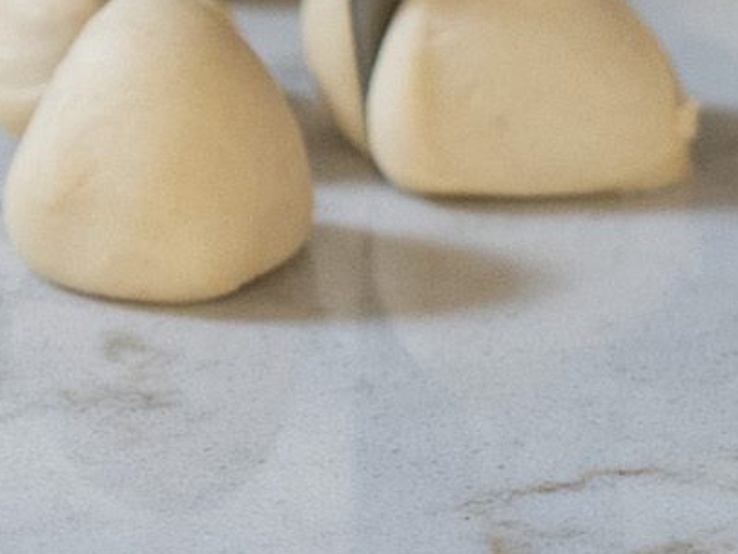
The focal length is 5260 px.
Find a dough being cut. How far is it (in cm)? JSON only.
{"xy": [520, 79], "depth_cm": 49.0}
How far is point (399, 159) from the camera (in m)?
0.494
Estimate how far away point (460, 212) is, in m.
0.494
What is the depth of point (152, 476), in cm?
44.8
